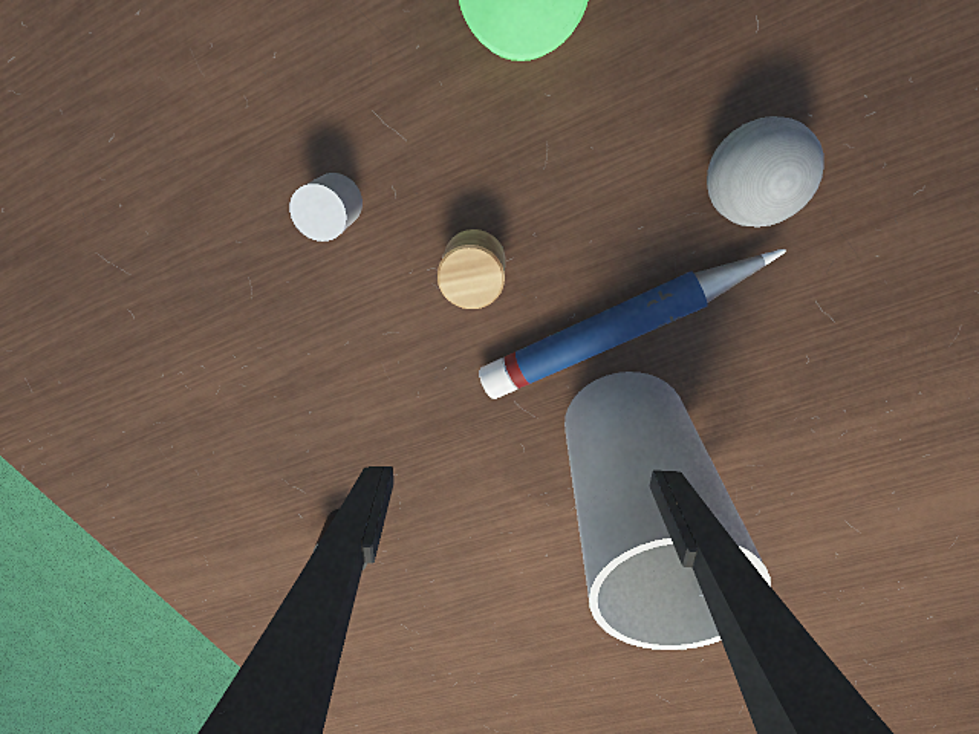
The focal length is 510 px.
viewer distance to the ball = 7.1 inches.
side offset from the fingertips to the ball = Right by 3.5 inches.
the cap left-right offset from the fingertips = Left by 2.9 inches.
the mug gripper-relative location = Right by 1.7 inches, down by 2.1 inches, forward by 1.6 inches.
lateral move to align with the point at (658, 228) = Right by 2.7 inches.
the cap up/down offset (gripper frame) = Up by 1.8 inches.
